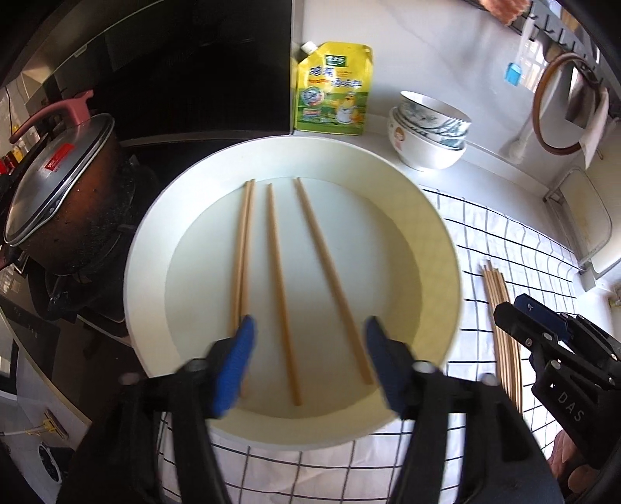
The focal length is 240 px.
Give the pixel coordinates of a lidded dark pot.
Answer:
(58,182)

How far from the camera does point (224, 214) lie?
0.249m

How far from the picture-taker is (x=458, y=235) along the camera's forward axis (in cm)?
28.6

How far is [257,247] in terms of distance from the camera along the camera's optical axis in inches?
9.14

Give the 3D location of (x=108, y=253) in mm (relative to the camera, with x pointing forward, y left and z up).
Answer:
(199, 232, 7)

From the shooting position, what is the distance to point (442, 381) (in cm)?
6.3

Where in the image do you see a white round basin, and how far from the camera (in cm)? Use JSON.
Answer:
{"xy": [155, 217], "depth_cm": 18.8}

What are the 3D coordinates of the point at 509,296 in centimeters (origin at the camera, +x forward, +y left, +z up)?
(24.7, -28.4, -5.2)

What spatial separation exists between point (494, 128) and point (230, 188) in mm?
504

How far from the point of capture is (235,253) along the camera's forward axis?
227 mm

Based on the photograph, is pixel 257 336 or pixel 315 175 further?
pixel 315 175

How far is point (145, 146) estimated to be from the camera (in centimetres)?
36.4

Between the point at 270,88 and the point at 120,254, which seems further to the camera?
the point at 270,88

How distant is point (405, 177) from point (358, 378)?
0.644 feet

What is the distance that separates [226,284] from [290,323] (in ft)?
0.227

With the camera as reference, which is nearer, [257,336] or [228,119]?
[257,336]

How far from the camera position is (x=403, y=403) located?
6.2 cm

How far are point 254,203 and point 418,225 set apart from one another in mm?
179

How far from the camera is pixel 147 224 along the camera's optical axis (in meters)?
0.179
